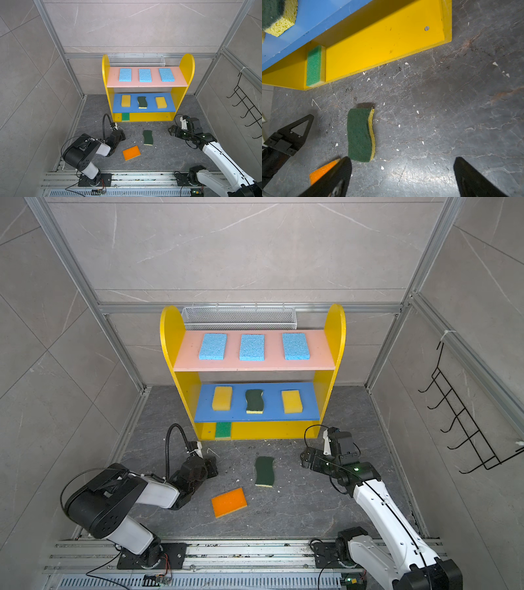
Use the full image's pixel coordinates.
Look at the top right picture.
The bright green sponge at x=313, y=65 is positioned to the gripper's left.
In this image, the loose dark-green wavy sponge at x=358, y=135 sits on the gripper's left.
Judging by the wrist camera, the tool tip reaches alignment with the bright green sponge at x=313, y=65 by moving up.
Along the camera's viewing axis, the bright green sponge at x=313, y=65 is 34.8 centimetres out.
